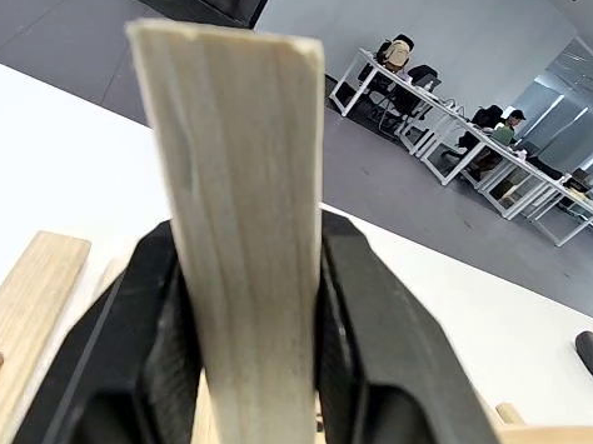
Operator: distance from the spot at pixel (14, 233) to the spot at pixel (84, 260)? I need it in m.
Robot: approx. 0.053 meters
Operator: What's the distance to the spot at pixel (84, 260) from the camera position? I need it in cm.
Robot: approx. 26.4 centimeters
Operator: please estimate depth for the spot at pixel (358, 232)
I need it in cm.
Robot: approx. 7.6 centimeters
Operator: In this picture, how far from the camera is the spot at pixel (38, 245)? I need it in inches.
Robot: approx. 10.2 inches
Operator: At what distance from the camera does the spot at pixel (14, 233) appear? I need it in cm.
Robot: approx. 26.1 centimeters
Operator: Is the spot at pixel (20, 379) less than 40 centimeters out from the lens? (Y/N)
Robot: Y
